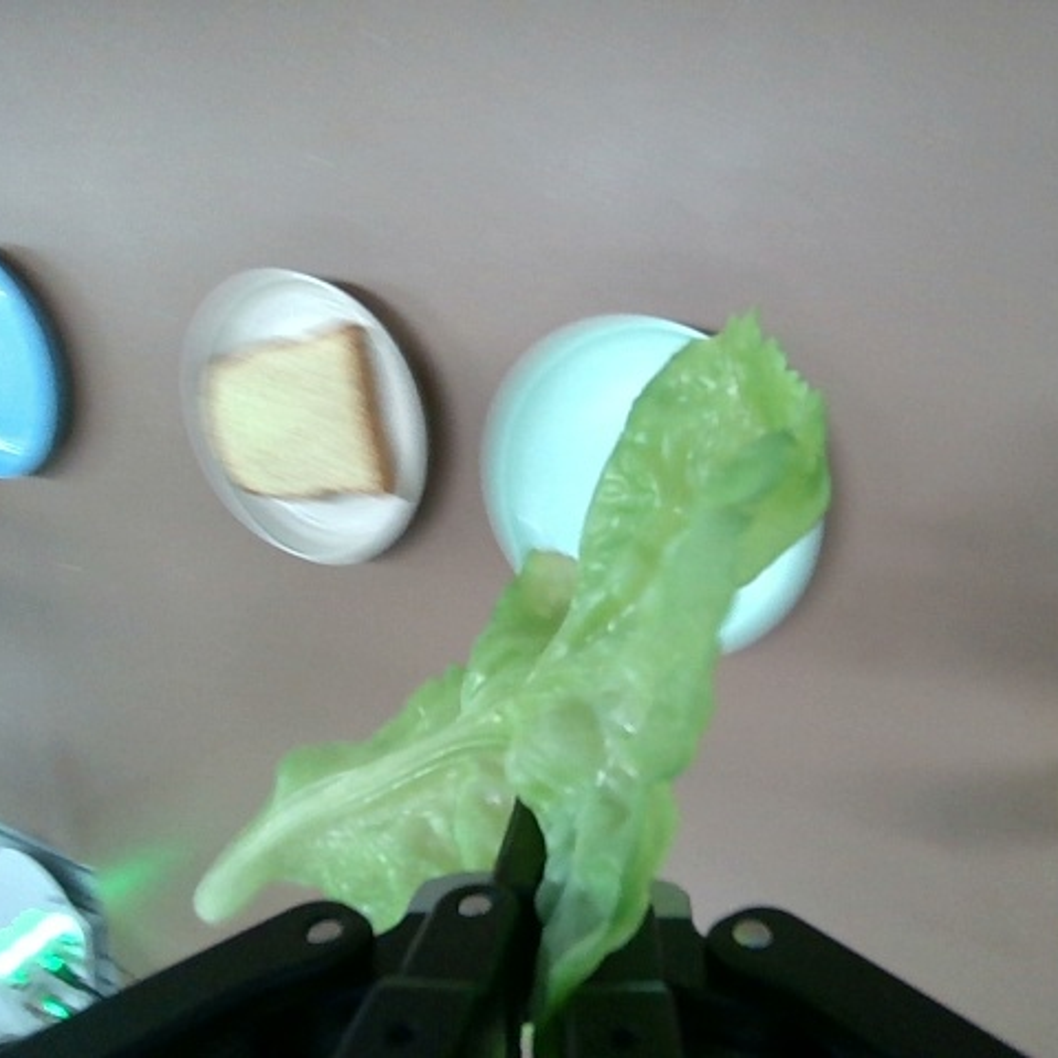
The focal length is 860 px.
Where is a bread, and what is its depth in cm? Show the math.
Pixel: (294, 424)
Edge pixels: (278, 342), (309, 496)
Span in the image = √((309 - 278)² + (496 - 342)²) = 157 px
Actual span ≈ 10.4 cm
Distance = focal length · actual span / span in the image = 860 · 10.4 / 157 = 57.0 cm
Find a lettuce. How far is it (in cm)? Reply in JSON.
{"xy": [578, 710], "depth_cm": 15.3}
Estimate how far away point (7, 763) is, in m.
0.919
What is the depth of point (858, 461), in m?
0.456
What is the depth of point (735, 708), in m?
0.528
